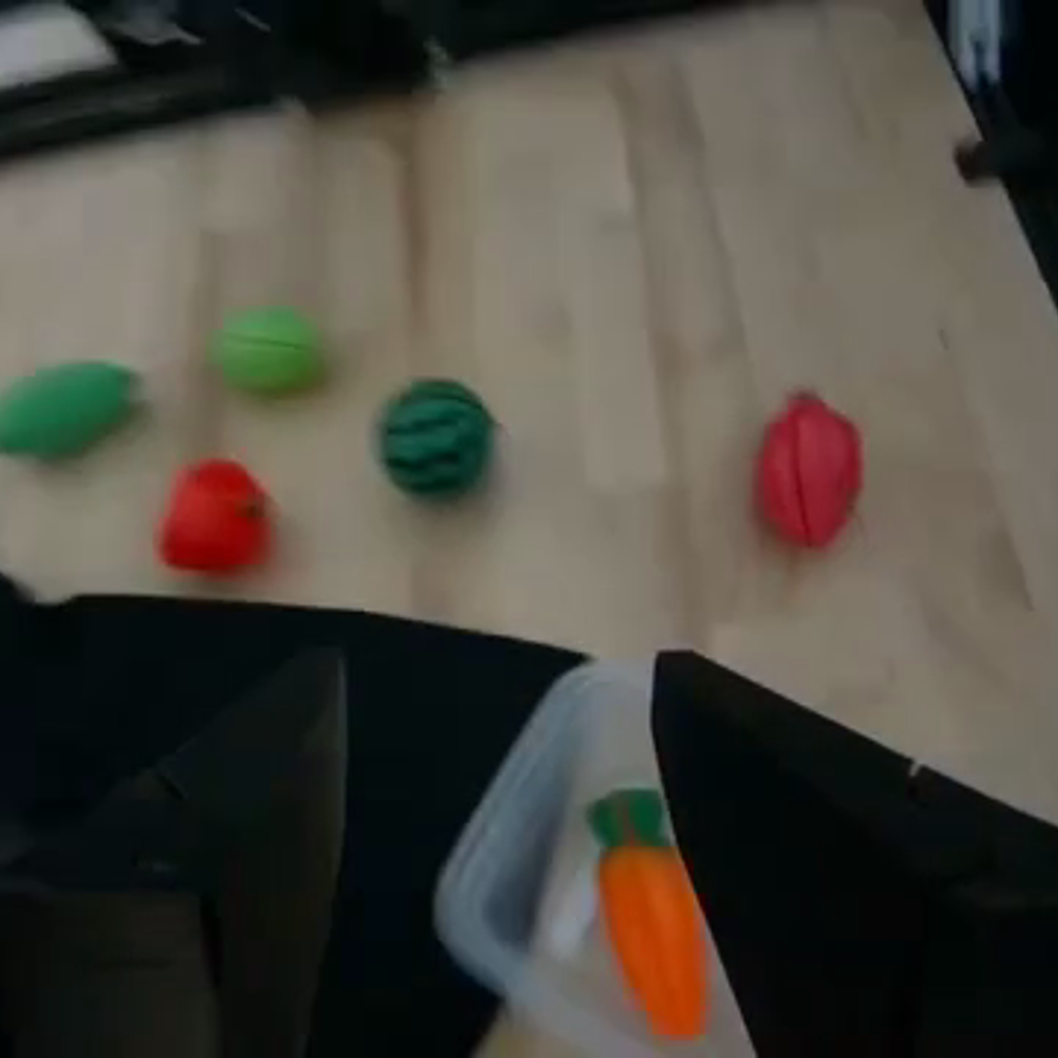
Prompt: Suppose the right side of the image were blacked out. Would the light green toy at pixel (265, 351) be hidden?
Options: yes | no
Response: no

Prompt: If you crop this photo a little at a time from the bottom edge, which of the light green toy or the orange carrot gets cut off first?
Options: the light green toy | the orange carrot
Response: the orange carrot

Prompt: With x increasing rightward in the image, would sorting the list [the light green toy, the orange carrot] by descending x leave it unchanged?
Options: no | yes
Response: no

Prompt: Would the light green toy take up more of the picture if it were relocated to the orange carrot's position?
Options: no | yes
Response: yes

